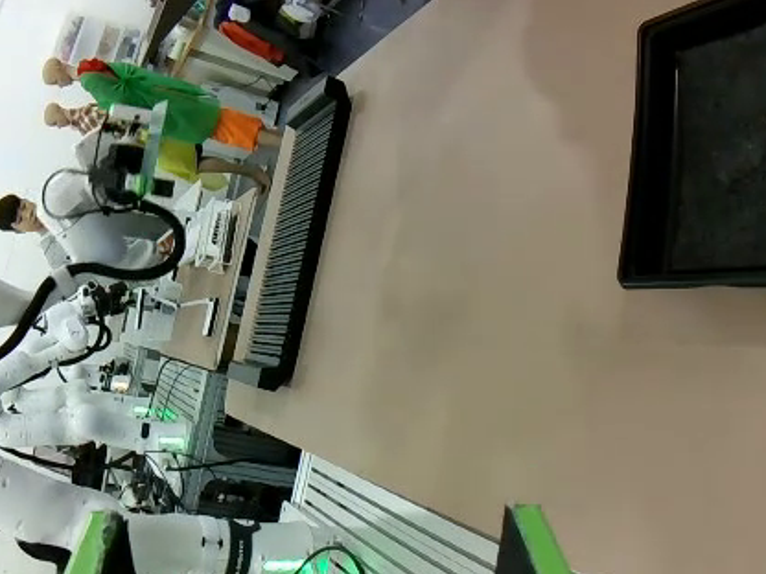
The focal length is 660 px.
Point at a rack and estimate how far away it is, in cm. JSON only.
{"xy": [297, 227], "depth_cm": 100.4}
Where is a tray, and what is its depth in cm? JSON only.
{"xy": [722, 137], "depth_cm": 32.7}
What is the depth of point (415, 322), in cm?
66.7
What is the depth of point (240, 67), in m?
4.815
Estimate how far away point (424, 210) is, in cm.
69.6
